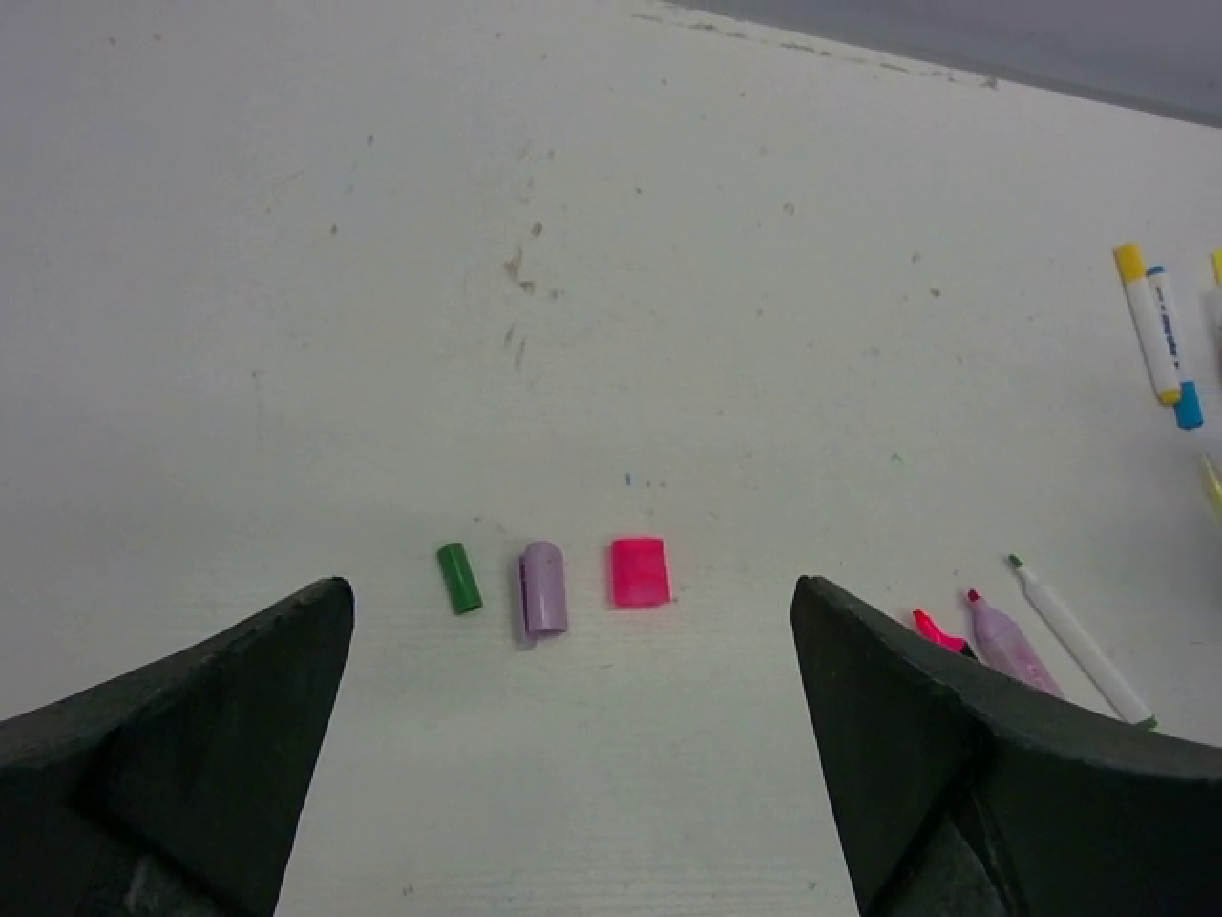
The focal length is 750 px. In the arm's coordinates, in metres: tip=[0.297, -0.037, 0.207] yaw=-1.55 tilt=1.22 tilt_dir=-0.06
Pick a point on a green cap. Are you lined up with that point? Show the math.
Green cap: pixel (459, 575)
Going straight down, the gripper lands at: (500, 678)
Offset right in the image ≈ -0.021 m
Offset up in the image ≈ 0.042 m
Image right, in the arm's axes = (cos(yaw), sin(yaw)) = (cos(-1.55), sin(-1.55)) = (0.021, -1.000)
Image up, in the arm's axes = (-sin(yaw), cos(yaw)) = (1.000, 0.021)
Move = offset right × image right + offset up × image up = -0.021 × (0.021, -1.000) + 0.042 × (1.000, 0.021) = (0.042, 0.022) m
Target = tip + move = (0.297, -0.037) + (0.042, 0.022) = (0.339, -0.015) m
Distance to move = √(0.042² + 0.022²) = 0.047 m
Lined up (within 0.02 m)? 0.047 ≥ 0.02, so no
